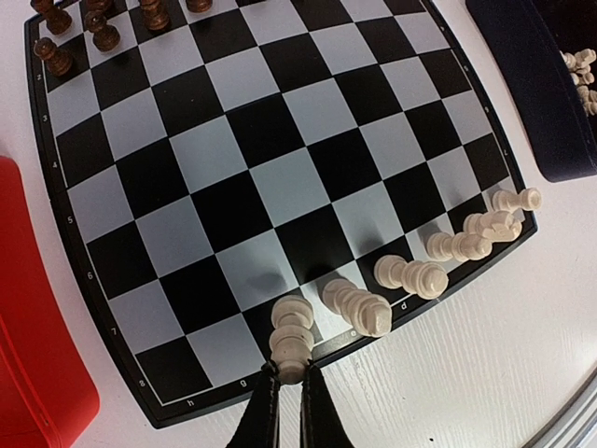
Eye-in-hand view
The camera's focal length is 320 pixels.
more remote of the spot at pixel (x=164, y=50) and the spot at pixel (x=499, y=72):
the spot at pixel (x=499, y=72)
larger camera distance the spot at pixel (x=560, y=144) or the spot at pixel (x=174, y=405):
the spot at pixel (x=560, y=144)
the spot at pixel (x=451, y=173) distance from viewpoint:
17.1 cm
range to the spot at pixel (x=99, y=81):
14.7 cm
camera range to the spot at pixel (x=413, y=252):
16.5 cm
